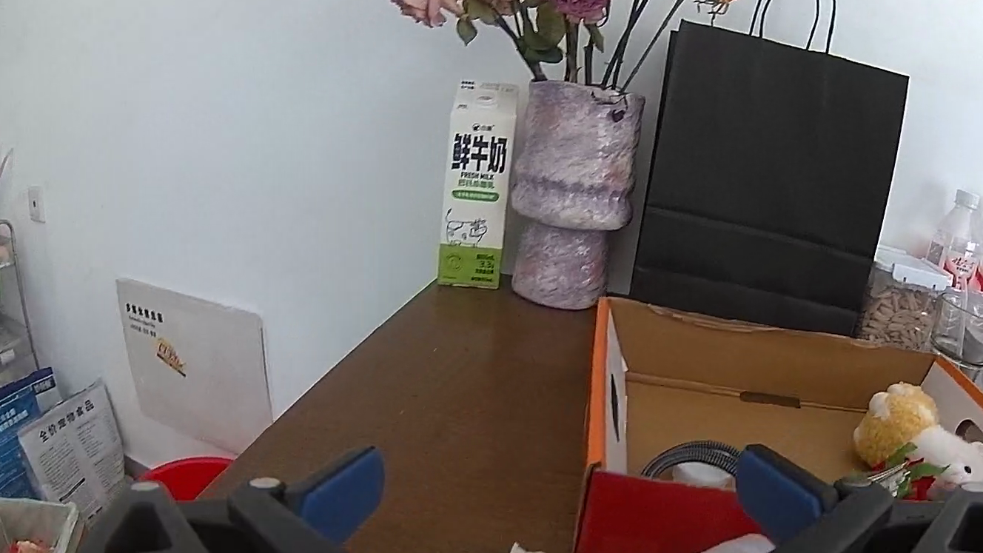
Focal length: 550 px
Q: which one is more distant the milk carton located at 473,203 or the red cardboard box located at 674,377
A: The milk carton, I'd say.
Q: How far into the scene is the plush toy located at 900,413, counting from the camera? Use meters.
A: The depth is 0.350 m.
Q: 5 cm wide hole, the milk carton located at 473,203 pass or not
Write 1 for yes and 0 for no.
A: 0
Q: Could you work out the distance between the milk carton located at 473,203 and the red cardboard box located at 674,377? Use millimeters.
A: roughly 295 mm
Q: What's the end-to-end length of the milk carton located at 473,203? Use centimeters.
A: Approximately 23.1 cm.
